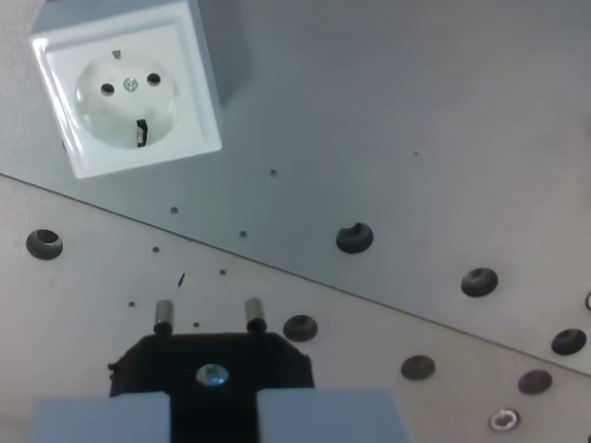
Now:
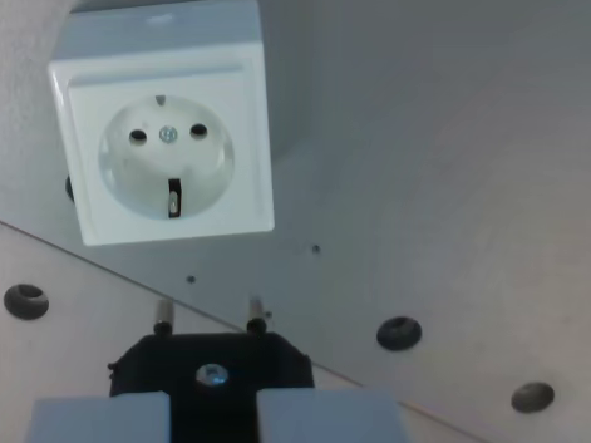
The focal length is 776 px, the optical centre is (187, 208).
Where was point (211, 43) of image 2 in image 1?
[149, 6]
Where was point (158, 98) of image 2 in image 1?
[114, 53]
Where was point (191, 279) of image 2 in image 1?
[174, 210]
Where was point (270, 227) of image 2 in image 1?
[218, 147]
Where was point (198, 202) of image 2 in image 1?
[159, 133]
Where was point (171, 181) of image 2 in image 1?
[138, 121]
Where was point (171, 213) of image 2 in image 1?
[138, 144]
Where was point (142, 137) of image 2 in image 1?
[111, 89]
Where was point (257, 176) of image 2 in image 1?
[200, 106]
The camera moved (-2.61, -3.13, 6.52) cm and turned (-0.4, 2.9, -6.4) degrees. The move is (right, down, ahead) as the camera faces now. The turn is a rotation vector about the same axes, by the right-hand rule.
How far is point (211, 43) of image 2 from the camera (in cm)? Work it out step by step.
Match in image 1: (149, 6)
Lens distortion: small
Corrected for the turn = (149, 6) rotated by (0.4, -2.9, 6.4) degrees = (133, -6)
Disparity in x = 133 - 211 = -78 px
Pixels from centre = 133 - 187 = -54 px
Depth = (focal length * move right - pixels from centre * move ahead) / disparity = (776 * (-2.61) - (-54) * 6.52) / (-78) = (-2025.36 - (-352.08)) / (-78) = -1673.28 / (-78) = 21.5 cm
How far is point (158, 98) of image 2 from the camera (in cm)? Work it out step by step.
Match in image 1: (114, 53)
Lens distortion: small
Corrected for the turn = (114, 53) rotated by (0.4, -2.9, 6.4) degrees = (92, 37)
Disparity in x = 92 - 158 = -66 px
Pixels from centre = 92 - 187 = -95 px
Depth = (focal length * move right - pixels from centre * move ahead) / disparity = (776 * (-2.61) - (-95) * 6.52) / (-66) = (-2025.36 - (-619.4)) / (-66) = -1405.96 / (-66) = 21.3 cm
